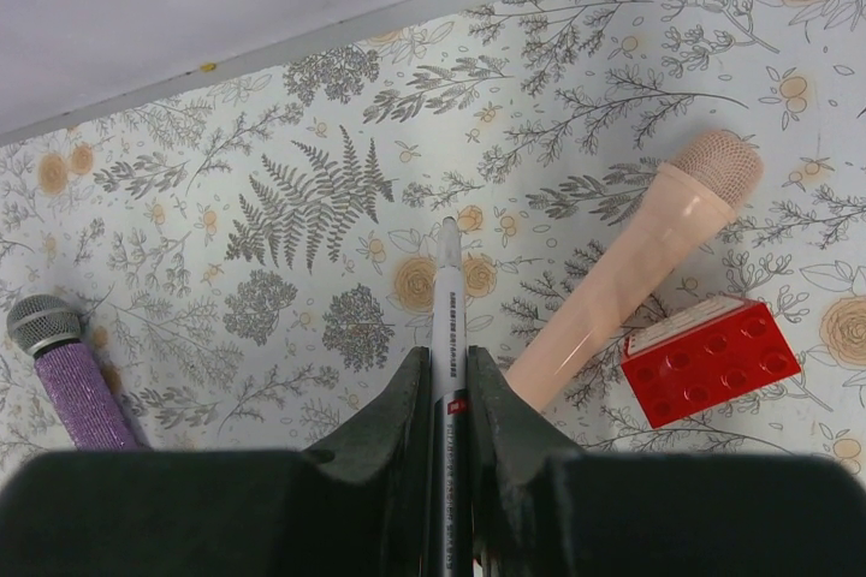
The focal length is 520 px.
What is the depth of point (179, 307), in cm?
43.9
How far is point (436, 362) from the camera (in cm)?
13.0
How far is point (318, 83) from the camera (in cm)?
38.7
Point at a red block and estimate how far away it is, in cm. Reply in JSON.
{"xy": [711, 354], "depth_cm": 21.7}
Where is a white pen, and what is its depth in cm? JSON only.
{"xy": [449, 510], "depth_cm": 9.9}
